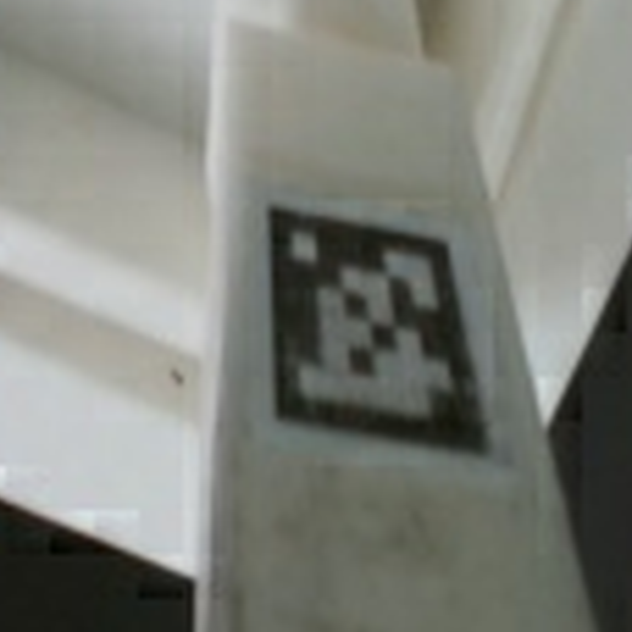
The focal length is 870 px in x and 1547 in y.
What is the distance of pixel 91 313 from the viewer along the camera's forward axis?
0.468 feet

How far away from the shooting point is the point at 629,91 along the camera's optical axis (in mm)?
126

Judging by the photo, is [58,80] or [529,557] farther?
[58,80]

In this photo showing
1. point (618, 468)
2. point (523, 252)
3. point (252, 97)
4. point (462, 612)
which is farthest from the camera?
point (618, 468)

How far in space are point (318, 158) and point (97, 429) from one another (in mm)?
61

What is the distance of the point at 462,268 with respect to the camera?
98 mm

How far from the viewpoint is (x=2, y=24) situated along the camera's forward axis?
147 millimetres

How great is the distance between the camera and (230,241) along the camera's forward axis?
93 mm

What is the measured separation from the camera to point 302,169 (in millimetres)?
102

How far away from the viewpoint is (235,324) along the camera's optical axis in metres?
0.09

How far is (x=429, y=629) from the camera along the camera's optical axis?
0.07m

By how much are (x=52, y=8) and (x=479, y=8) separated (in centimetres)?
7.0

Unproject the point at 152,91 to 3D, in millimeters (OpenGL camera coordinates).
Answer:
(-29, 22, -153)

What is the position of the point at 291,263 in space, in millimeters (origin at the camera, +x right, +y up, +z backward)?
(-3, 3, -93)

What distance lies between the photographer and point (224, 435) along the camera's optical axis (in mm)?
79

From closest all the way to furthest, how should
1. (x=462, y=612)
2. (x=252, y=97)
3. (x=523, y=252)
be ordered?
(x=462, y=612) < (x=252, y=97) < (x=523, y=252)

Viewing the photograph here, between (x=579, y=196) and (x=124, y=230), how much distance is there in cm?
7.0

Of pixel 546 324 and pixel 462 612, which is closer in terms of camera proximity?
pixel 462 612

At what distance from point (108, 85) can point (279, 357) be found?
0.08m

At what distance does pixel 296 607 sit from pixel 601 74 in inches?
3.02

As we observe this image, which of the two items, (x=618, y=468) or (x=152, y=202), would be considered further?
(x=618, y=468)

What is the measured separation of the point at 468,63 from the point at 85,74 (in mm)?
65

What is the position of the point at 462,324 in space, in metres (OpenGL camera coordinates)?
(0.015, -0.001, -0.093)
